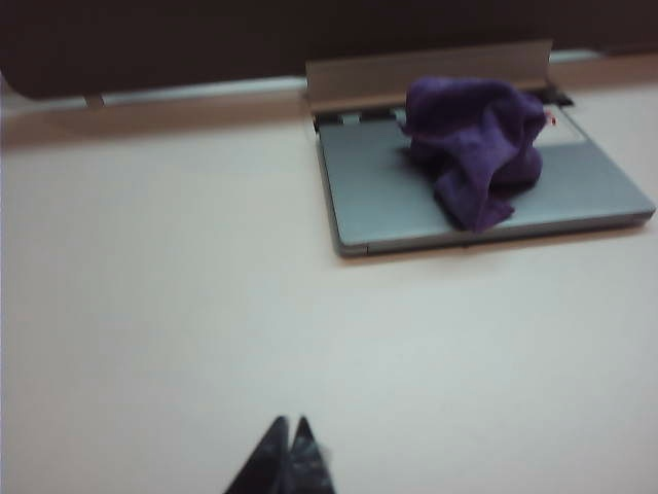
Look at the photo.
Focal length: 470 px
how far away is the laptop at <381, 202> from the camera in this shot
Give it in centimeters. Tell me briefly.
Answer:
About 49 cm.
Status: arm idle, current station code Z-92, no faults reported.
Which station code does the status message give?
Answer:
The station code given is Z-92.
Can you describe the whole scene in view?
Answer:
A pale tabletop fills most of the view, with a flat silver-grey laptop towards the upper right and a crumpled purple cloth on it. A dark surface runs along the top of the picture, and dark gripper tips show at the bottom edge.
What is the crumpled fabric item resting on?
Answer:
The flat silver-grey laptop
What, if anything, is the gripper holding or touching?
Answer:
The gripper does not appear to be holding or touching anything.
